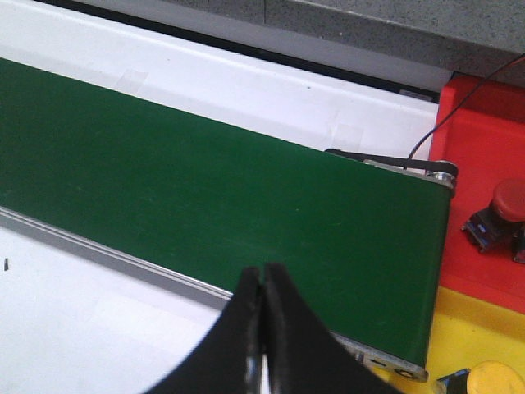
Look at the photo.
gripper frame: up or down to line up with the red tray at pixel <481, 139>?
down

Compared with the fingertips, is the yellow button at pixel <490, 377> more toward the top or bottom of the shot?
bottom

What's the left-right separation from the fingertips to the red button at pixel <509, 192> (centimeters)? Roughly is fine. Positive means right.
20

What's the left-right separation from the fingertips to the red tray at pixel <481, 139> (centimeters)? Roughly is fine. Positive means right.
24

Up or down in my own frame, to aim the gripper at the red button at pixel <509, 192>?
down

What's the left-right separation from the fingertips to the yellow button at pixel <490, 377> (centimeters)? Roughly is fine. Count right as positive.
14

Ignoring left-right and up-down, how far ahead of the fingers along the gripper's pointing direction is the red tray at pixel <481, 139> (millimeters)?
346

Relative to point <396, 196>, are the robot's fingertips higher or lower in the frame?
lower

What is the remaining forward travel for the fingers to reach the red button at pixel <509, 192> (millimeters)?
213

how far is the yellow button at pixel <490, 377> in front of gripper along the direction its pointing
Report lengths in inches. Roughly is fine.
4

